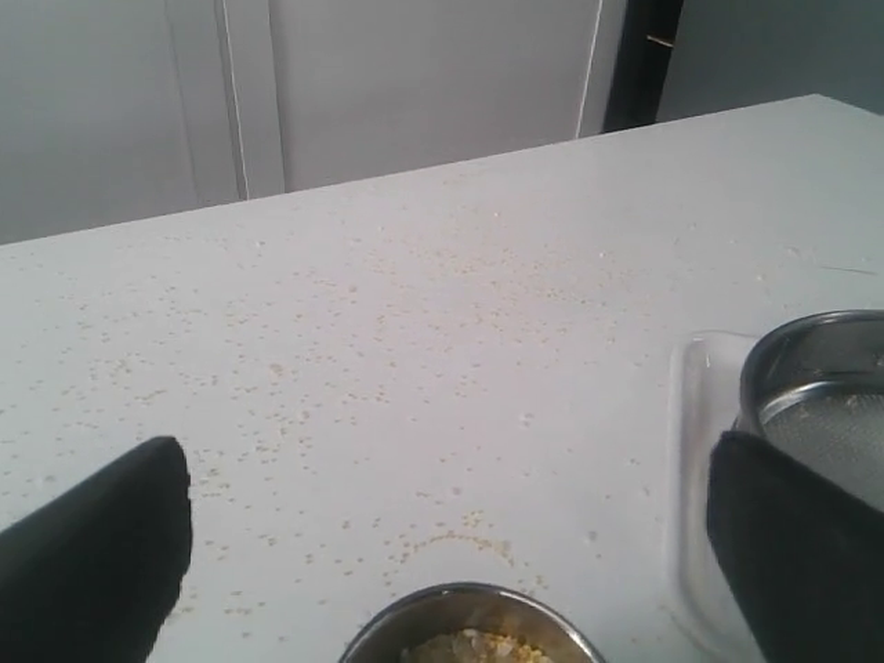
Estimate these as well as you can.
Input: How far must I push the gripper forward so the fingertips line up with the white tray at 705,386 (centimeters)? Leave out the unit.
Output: 20.9
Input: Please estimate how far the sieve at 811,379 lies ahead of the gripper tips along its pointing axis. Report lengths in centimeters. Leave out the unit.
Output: 20.2
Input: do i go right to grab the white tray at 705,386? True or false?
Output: true
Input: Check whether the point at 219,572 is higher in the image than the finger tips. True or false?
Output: false
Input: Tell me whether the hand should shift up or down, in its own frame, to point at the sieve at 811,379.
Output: down
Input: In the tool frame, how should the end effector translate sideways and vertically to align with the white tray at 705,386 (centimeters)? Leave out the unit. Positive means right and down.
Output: (+13.3, +9.0)
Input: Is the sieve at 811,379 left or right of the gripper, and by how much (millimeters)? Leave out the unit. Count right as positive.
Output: +180
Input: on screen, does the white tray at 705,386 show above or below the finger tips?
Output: above
